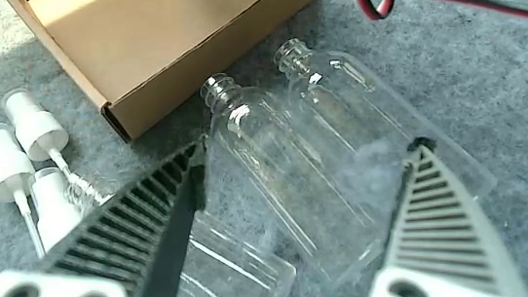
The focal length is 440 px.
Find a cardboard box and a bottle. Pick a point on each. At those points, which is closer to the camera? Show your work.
Cardboard box: pixel (136, 25), depth ~ 28.1 cm
Bottle: pixel (336, 235), depth ~ 20.4 cm
Compare the depths: 20.4 < 28.1
Answer: bottle
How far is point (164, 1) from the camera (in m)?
0.289
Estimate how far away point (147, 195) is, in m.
0.109
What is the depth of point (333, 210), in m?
0.210
